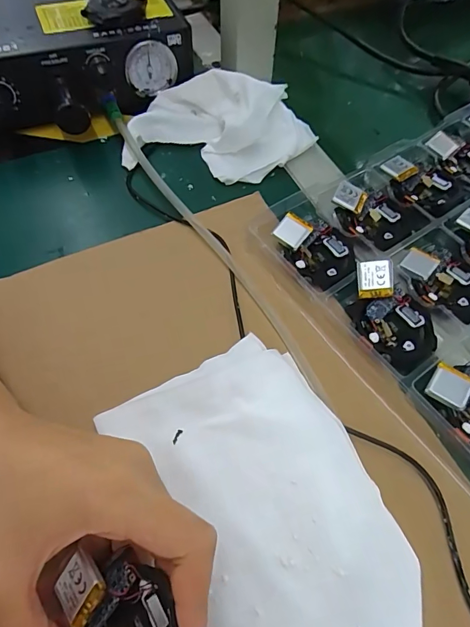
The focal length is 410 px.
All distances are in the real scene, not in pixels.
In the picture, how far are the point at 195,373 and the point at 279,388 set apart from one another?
50 millimetres

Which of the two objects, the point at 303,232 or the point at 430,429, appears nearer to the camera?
the point at 430,429

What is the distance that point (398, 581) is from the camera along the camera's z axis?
0.597 ft

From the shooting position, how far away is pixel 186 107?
0.37m

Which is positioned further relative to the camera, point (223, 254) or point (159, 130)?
point (159, 130)

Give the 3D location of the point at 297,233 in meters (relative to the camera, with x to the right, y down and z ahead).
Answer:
(0.043, -0.054, 0.281)

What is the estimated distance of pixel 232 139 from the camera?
0.34 metres

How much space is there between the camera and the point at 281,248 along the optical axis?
0.932ft

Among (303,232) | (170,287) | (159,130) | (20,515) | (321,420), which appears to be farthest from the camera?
(159,130)

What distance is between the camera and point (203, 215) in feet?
1.03

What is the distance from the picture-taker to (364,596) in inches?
7.08

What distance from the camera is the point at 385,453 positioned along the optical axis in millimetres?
217

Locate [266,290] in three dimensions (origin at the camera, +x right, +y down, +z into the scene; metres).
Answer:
(0.022, -0.015, 0.278)

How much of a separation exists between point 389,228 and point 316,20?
36.4cm

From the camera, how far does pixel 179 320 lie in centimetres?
32.9

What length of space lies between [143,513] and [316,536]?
0.09 metres

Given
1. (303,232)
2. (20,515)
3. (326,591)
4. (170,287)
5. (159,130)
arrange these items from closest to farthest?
1. (20,515)
2. (326,591)
3. (303,232)
4. (170,287)
5. (159,130)

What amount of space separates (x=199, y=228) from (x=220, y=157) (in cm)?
8.4

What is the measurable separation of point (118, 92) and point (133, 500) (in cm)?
33.6

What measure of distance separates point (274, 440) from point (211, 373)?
2.02 inches

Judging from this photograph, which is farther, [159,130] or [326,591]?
[159,130]

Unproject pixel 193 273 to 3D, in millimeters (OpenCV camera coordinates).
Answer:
(-31, -31, 314)

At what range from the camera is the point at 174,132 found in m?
0.36
